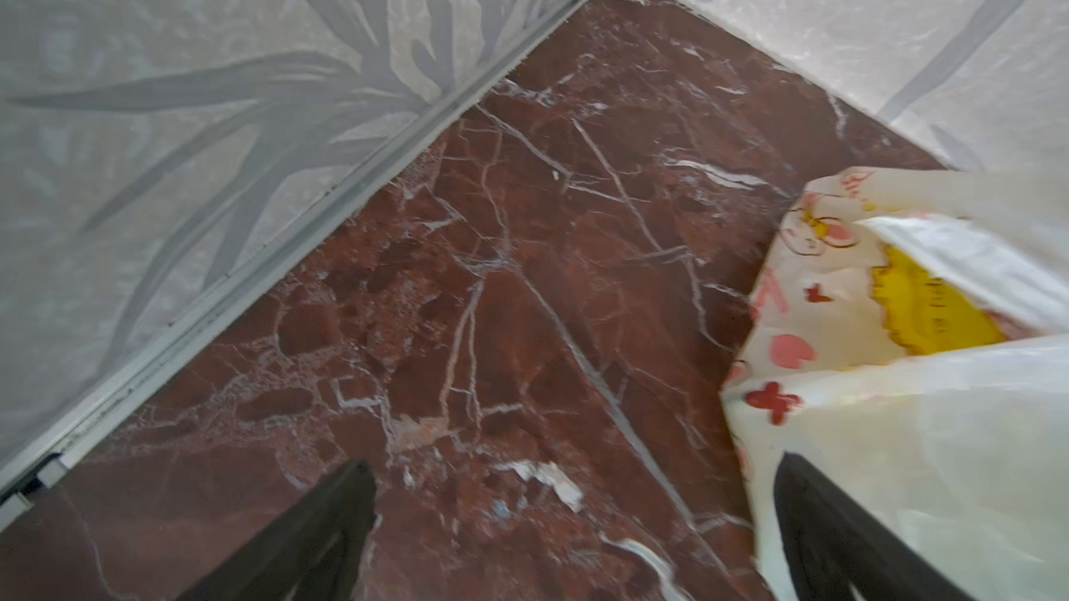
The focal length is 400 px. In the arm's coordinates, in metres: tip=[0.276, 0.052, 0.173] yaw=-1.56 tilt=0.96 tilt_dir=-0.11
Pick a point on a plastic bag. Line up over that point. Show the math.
Plastic bag: at (940, 363)
Going straight down, the gripper lands at: (521, 477)
Gap right in the image ≈ 0.169 m
Gap up in the image ≈ 0.041 m
Image right, in the arm's axes = (cos(yaw), sin(yaw)) = (cos(-1.56), sin(-1.56)) = (0.011, -1.000)
Image up, in the arm's axes = (-sin(yaw), cos(yaw)) = (1.000, 0.011)
Move = gap right × image right + gap up × image up = 0.169 × (0.011, -1.000) + 0.041 × (1.000, 0.011) = (0.043, -0.169) m
Goal = tip + move = (0.276, 0.052) + (0.043, -0.169) = (0.319, -0.117) m
Length of the move = √(0.043² + (-0.169)²) = 0.174 m
Already lined up (within 0.02 m)? 0.174 ≥ 0.02, so no
